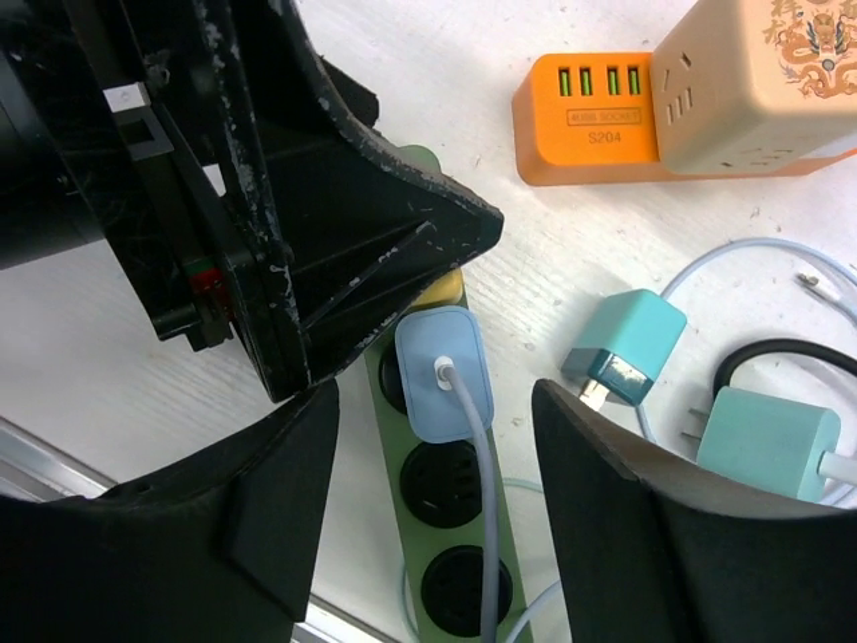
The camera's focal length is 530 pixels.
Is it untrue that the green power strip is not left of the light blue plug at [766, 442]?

Yes.

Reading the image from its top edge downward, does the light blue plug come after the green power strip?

No.

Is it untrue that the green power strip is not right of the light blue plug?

No.

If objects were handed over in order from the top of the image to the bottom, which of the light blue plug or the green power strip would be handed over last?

The green power strip.

